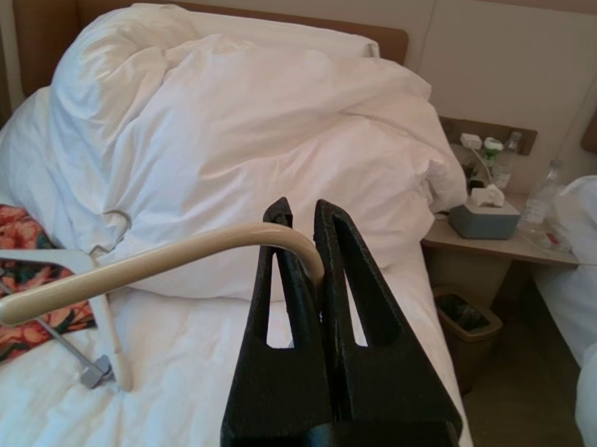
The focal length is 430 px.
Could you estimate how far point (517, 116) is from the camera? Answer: approximately 150.0 cm
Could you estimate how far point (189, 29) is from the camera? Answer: approximately 106.5 cm
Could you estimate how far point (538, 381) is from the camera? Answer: approximately 154.1 cm
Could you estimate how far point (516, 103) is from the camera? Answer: approximately 148.3 cm
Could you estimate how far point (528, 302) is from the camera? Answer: approximately 155.4 cm
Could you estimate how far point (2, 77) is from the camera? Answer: approximately 163.3 cm
